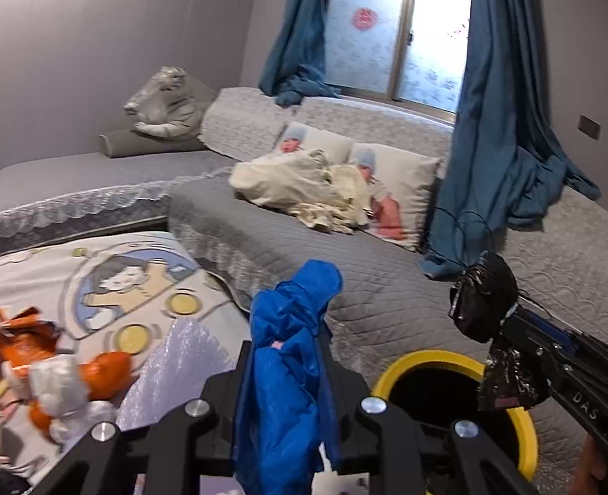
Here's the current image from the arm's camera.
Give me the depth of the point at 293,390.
91 mm
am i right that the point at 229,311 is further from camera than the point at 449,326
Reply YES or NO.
NO
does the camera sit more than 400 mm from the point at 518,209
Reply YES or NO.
YES
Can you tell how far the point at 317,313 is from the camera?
128 mm
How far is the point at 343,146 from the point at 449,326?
921 mm
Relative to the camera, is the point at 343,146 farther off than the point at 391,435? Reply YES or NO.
YES
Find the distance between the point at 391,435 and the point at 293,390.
39 mm
